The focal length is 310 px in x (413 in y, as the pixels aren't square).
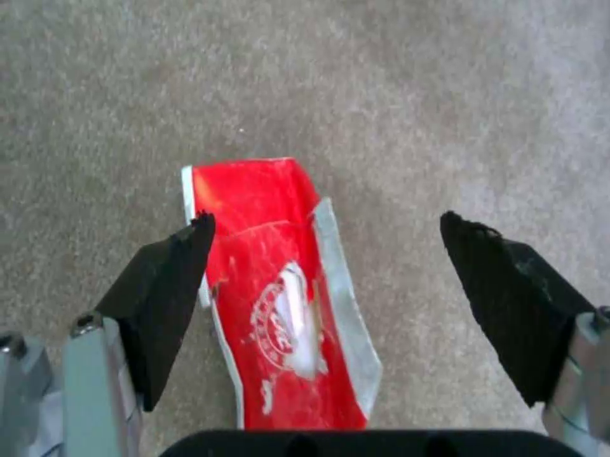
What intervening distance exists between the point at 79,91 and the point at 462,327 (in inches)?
12.38

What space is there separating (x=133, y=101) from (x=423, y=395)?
0.267 meters

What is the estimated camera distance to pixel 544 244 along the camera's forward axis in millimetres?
327

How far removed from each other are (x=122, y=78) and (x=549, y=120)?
41.7cm

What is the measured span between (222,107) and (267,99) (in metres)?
0.032

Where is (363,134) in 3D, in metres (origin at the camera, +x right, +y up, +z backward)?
(0.047, 0.056, -0.252)

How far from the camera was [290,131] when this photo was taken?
0.229 m

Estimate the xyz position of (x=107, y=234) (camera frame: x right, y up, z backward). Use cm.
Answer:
(-11.6, -0.3, -18.1)

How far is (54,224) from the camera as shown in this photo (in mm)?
172

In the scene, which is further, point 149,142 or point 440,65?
point 440,65

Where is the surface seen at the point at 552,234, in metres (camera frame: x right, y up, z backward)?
(0.265, -0.006, -0.333)

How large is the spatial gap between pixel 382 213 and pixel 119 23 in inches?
8.18

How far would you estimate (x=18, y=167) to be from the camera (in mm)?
169

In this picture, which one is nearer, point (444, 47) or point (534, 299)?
point (534, 299)

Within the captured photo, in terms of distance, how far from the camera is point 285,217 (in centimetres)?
18.4

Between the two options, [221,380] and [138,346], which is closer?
[138,346]

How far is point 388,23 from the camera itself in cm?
27.2

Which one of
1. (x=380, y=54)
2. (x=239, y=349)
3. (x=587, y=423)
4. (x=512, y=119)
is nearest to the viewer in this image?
(x=587, y=423)

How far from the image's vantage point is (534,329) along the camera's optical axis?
0.279ft

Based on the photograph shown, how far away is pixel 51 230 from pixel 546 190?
435 millimetres

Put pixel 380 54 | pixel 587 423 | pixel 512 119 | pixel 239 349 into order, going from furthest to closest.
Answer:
pixel 512 119 > pixel 380 54 > pixel 239 349 > pixel 587 423

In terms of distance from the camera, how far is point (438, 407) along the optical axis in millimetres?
258

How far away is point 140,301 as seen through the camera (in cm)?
8.0
